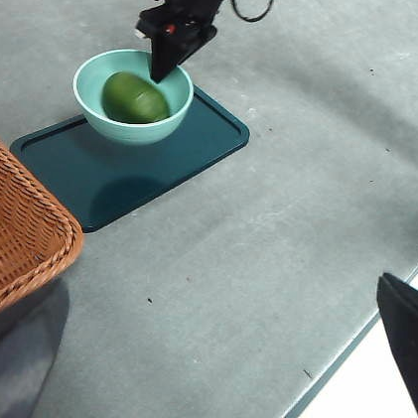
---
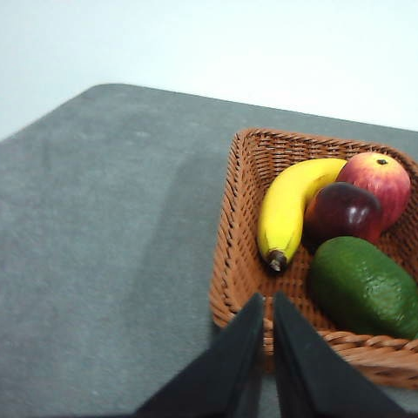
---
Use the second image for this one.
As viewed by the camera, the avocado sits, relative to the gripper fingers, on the right.
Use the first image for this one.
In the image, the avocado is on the left.
